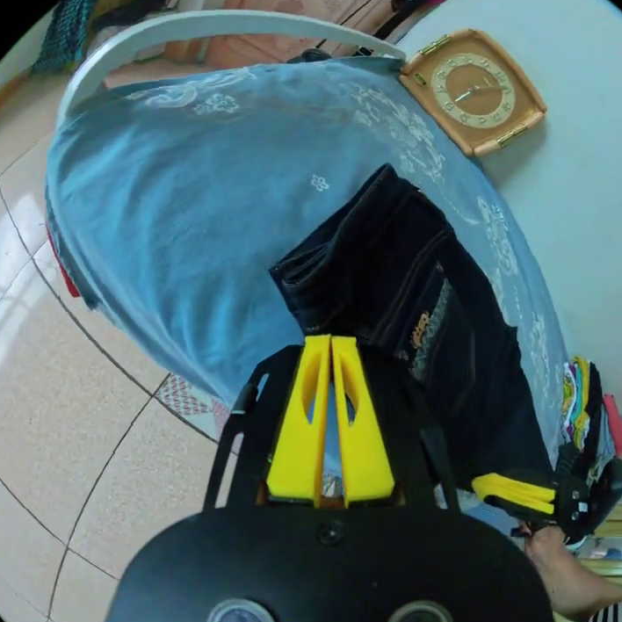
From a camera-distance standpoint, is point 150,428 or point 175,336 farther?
point 150,428

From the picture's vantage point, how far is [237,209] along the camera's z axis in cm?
31.7

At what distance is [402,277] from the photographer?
35.8 centimetres

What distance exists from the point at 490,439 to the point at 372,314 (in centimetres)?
46.7

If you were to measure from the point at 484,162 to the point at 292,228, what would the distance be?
53.55 inches

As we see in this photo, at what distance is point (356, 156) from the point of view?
480mm

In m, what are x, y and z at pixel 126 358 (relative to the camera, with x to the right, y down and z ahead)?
(-0.795, 0.175, 0.883)

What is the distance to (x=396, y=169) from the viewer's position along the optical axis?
1.818 ft

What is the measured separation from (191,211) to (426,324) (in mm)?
371

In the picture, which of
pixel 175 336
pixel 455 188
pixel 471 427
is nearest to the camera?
pixel 175 336

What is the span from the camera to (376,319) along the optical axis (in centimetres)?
31.8

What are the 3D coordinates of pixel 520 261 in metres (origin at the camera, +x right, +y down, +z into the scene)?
(0.990, -0.278, 0.918)

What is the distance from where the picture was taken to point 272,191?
35.1 cm

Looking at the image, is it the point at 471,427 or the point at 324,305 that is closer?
the point at 324,305

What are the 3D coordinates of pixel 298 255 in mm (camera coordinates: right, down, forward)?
(-15, -66, 291)

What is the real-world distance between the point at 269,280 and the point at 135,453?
1.029 meters

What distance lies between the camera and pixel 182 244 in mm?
278

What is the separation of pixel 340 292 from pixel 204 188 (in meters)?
0.233

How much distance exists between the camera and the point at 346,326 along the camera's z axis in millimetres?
299

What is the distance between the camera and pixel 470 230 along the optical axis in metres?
0.686

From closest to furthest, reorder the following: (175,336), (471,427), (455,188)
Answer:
(175,336) < (471,427) < (455,188)

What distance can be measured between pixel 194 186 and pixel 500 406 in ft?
2.553

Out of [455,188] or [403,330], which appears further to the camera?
[455,188]
